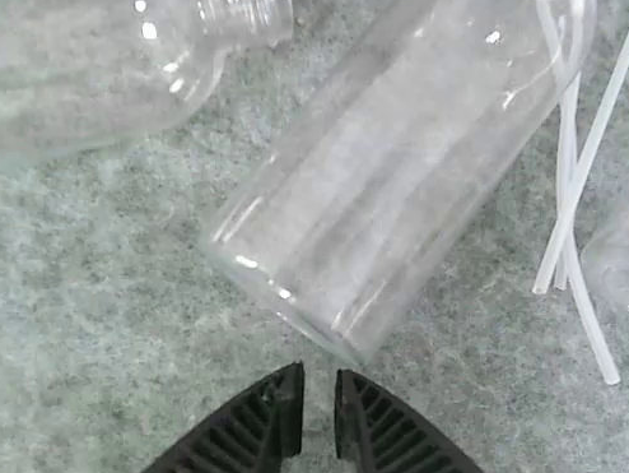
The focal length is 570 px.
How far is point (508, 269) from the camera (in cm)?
14.4
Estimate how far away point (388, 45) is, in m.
0.14
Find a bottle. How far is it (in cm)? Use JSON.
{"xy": [362, 196], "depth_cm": 13.9}
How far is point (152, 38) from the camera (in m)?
0.13
